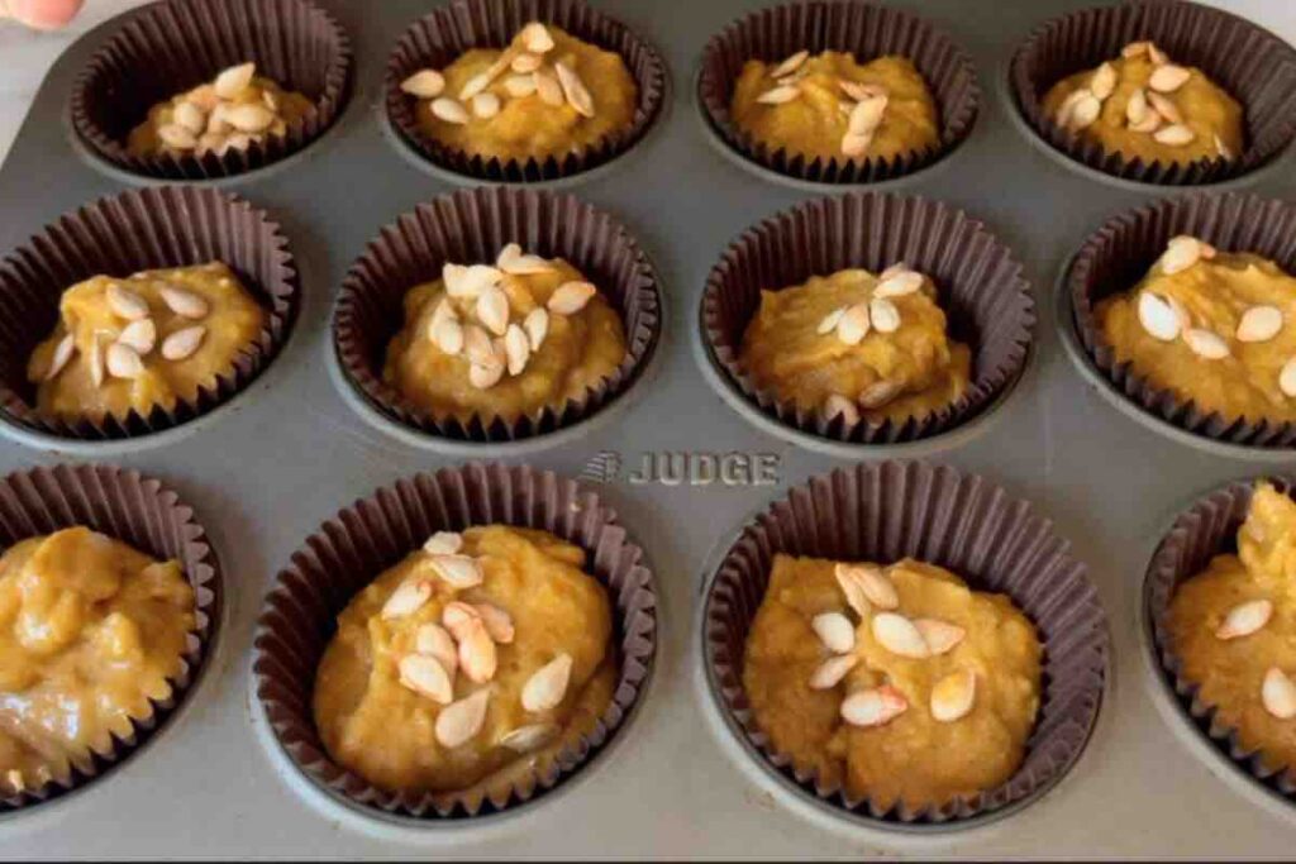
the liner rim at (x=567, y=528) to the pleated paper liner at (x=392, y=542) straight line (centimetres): 3.1
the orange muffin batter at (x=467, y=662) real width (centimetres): 5.4
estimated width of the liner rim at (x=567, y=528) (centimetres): 6.9
